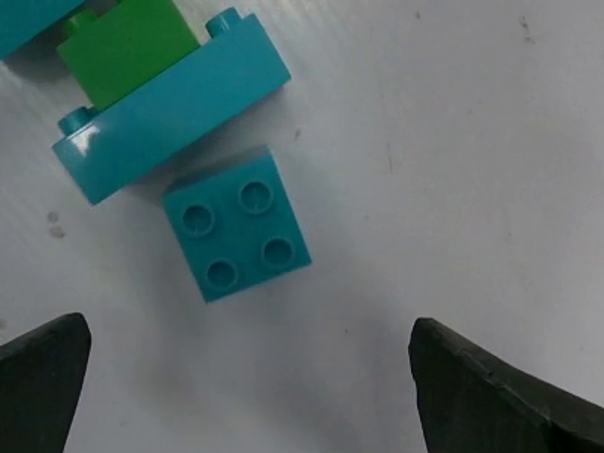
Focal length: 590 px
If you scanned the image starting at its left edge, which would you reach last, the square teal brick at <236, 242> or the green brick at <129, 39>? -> the square teal brick
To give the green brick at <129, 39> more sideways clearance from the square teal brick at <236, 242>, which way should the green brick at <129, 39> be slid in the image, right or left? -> left
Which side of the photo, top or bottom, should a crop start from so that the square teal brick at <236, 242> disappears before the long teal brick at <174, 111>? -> bottom
